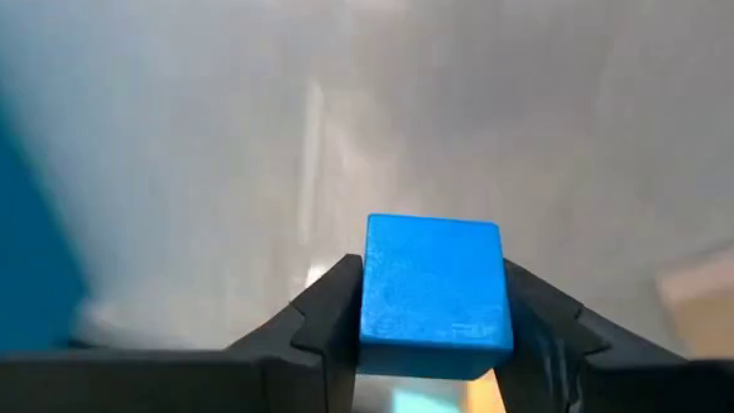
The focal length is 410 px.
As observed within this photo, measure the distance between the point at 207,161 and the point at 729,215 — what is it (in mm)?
197

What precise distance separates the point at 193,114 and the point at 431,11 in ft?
0.307

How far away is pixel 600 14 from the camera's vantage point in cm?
11.7

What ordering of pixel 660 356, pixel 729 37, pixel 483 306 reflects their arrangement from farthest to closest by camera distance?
pixel 729 37 > pixel 483 306 > pixel 660 356

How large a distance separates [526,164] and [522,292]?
7.6 cm

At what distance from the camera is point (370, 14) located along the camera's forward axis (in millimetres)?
127

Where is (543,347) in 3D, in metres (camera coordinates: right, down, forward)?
(0.031, 0.024, 0.070)

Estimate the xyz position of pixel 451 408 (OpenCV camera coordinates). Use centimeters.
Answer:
(4.7, 11.2, 22.6)

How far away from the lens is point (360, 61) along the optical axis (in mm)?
135

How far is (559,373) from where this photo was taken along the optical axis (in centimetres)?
6.5

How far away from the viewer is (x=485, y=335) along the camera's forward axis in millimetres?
75

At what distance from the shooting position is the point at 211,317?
8.59 inches

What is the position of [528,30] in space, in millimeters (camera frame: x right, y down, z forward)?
(49, -53, 122)

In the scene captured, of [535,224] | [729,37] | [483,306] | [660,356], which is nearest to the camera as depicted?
[660,356]

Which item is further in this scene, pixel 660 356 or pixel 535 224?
pixel 535 224

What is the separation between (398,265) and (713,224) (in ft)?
0.447

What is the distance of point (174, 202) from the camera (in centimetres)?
17.9

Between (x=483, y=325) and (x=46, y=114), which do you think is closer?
(x=483, y=325)

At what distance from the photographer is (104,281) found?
0.215 metres

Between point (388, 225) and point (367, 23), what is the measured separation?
0.074m

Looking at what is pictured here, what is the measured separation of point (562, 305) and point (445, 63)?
86 millimetres

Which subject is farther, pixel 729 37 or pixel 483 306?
pixel 729 37

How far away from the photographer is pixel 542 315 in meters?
0.071
